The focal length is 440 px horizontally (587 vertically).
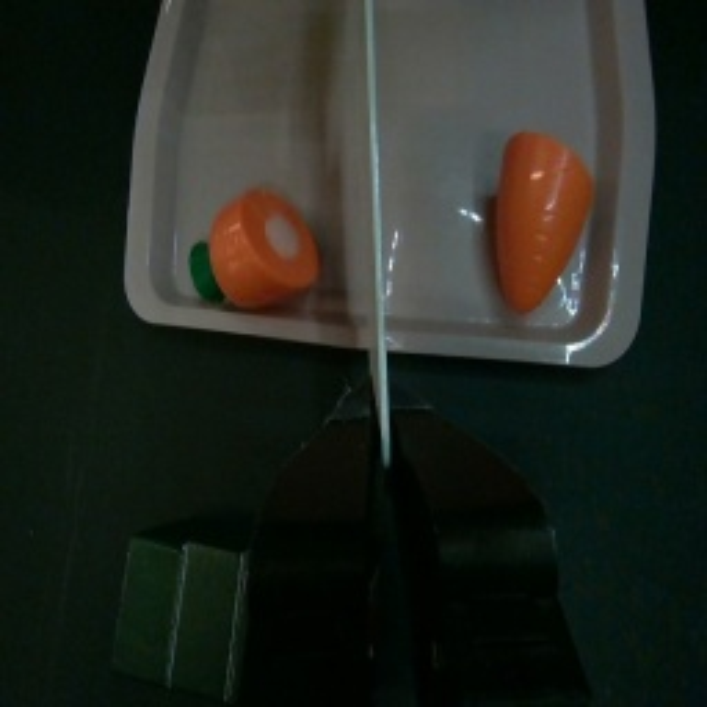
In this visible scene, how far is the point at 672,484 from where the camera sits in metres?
0.165

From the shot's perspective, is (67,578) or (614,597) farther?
(67,578)

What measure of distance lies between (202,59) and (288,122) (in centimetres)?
5.8

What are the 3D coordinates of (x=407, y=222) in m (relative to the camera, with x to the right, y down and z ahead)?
(0.025, -0.045, 0.196)

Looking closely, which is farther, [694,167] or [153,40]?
[153,40]

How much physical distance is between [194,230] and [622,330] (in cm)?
19.2

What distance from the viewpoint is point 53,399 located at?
21.3cm

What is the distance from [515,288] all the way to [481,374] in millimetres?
30

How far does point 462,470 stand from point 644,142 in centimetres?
15.7

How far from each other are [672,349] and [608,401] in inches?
1.18

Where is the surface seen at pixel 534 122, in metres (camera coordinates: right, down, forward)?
(0.082, -0.078, 0.194)

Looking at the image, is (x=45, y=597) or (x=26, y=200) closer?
(x=45, y=597)

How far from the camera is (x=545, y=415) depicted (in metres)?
0.176

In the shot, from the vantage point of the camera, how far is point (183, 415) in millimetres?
201

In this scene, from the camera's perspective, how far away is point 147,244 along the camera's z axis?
0.674ft

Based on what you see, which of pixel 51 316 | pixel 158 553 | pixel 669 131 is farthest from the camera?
pixel 51 316

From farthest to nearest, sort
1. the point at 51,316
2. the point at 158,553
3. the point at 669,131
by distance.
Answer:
1. the point at 51,316
2. the point at 669,131
3. the point at 158,553

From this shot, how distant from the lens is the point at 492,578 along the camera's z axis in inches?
2.81

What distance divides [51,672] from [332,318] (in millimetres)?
172

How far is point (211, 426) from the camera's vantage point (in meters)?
0.198

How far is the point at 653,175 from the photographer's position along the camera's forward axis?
185mm

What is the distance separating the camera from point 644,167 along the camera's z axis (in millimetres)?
175

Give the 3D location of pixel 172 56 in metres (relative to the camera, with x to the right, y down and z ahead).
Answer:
(-0.092, -0.114, 0.219)
